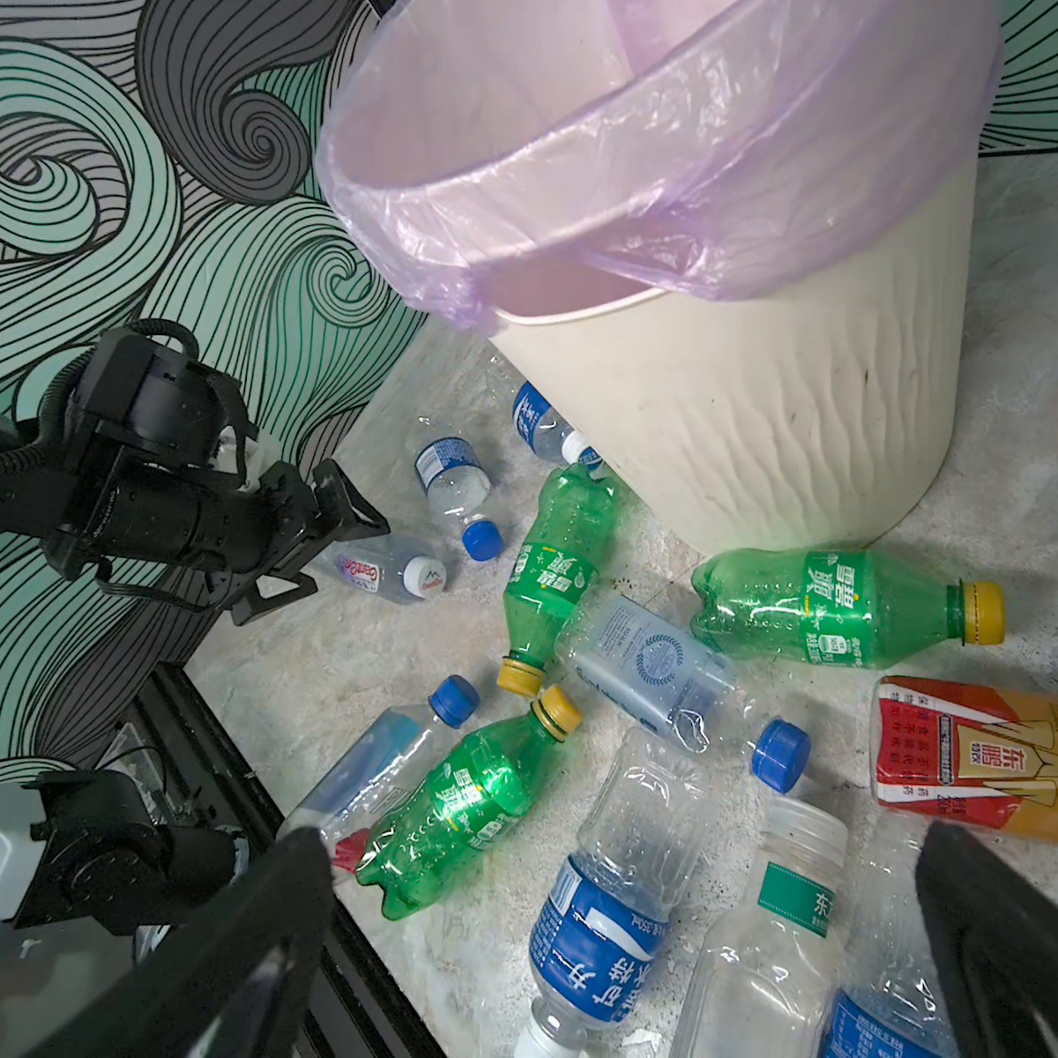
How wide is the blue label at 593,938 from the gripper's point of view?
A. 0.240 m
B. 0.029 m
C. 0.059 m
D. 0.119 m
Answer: C
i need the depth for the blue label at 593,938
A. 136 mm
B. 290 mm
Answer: B
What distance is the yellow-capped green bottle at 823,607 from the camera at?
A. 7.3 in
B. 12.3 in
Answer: B
